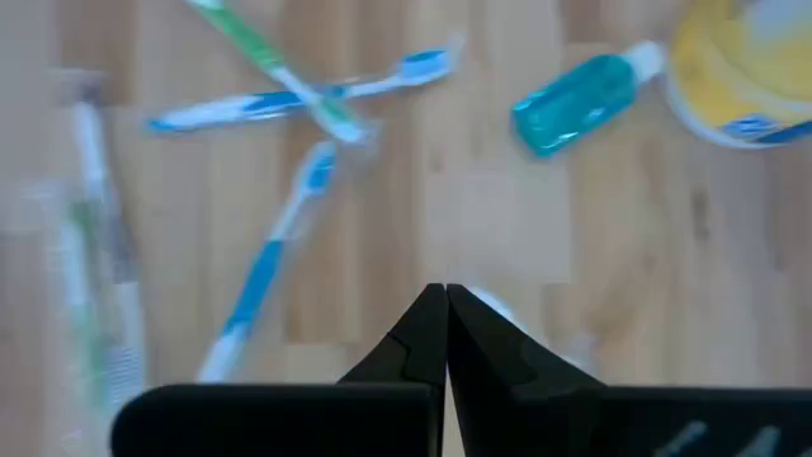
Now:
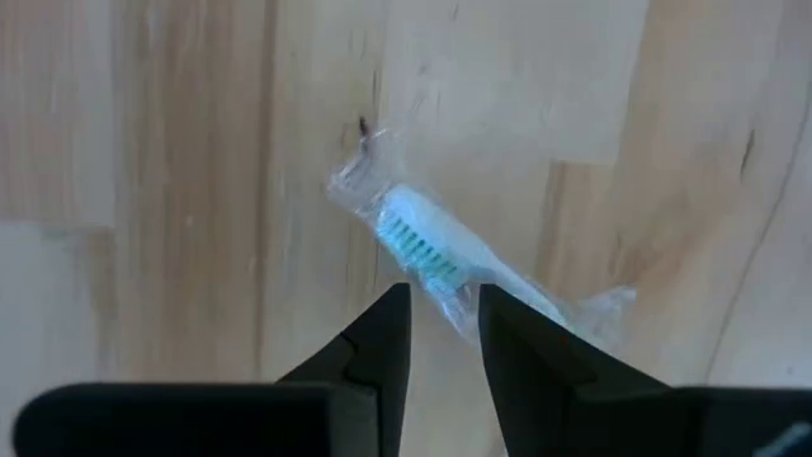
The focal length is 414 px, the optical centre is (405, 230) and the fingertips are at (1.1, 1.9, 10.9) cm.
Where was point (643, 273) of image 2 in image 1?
[605, 331]
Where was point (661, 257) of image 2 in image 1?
[615, 323]
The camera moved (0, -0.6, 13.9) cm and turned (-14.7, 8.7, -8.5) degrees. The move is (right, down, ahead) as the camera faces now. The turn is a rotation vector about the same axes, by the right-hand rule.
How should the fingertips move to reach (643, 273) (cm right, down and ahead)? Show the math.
Match in image 1: (605, 331)
Lens distortion: small
With the camera's turn undone = (605, 331) rotated by (14.7, -8.7, 8.5) degrees = (519, 242)
Disparity in x = 519 - 643 = -124 px
Pixels from centre = 519 - 405 = 114 px
Depth = (focal length * move right - pixels from centre * move ahead) / disparity = (414 * 0 - 114 * 13.9) / (-124) = (0 - 1584.6) / (-124) = -1584.6 / (-124) = 12.8 cm
Right of the camera = (x - centre x) * depth / focal length = (643 - 405) * 12.8 / 414 = 7.4 cm
Down from the camera = (y - centre y) * depth / focal length = (273 - 230) * 12.8 / 414 = 1.3 cm
Offset = (right, down, depth) - fingertips = (7.4, 1.3, 12.8) - (1.1, 1.9, 10.9) = (6.3, -0.6, 1.9) cm
Between the fingers? no
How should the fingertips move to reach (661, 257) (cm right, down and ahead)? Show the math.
Match in image 1: (615, 323)
Lens distortion: small
With the camera's turn undone = (615, 323) rotated by (14.7, -8.7, 8.5) degrees = (529, 236)
Disparity in x = 529 - 661 = -132 px
Pixels from centre = 529 - 405 = 124 px
Depth = (focal length * move right - pixels from centre * move ahead) / disparity = (414 * 0 - 124 * 13.9) / (-132) = (0 - 1723.6) / (-132) = -1723.6 / (-132) = 13.1 cm
Right of the camera = (x - centre x) * depth / focal length = (661 - 405) * 13.1 / 414 = 8.1 cm
Down from the camera = (y - centre y) * depth / focal length = (257 - 230) * 13.1 / 414 = 0.9 cm
Offset = (right, down, depth) - fingertips = (8.1, 0.9, 13.1) - (1.1, 1.9, 10.9) = (7.0, -1.0, 2.2) cm
Between the fingers? no
